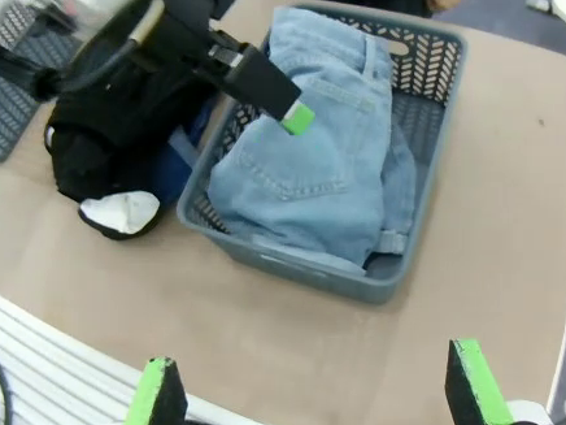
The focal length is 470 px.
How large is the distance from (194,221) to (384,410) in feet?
0.897

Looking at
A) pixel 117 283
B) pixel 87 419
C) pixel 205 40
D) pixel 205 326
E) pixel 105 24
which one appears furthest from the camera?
pixel 87 419

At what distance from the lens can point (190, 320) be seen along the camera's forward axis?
530 millimetres

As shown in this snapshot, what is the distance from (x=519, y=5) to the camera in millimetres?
1774

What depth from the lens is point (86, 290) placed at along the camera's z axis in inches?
22.47

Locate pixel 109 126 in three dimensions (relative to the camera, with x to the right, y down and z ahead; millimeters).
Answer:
(-215, -107, 551)

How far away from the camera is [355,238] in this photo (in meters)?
0.469

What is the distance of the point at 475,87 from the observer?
585 millimetres

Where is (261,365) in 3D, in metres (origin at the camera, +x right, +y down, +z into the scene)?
(-0.025, 0.166, 0.494)

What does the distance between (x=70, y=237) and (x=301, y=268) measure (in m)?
0.360

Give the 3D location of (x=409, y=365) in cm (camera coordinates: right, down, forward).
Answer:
(13.2, 16.1, 46.4)

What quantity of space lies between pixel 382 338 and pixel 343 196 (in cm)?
15.7

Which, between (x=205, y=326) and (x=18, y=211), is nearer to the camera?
(x=205, y=326)

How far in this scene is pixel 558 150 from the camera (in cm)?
52.8

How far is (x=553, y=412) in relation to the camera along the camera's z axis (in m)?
1.143

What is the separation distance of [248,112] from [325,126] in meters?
0.100

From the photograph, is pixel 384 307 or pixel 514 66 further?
pixel 514 66

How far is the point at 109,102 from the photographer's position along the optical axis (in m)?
0.557

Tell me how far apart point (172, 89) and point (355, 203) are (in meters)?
0.272

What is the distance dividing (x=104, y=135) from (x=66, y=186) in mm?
82

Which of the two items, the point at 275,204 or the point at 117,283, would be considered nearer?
the point at 275,204

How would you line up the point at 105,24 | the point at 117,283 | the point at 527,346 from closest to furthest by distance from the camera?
the point at 105,24, the point at 527,346, the point at 117,283

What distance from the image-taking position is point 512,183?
1.712 ft
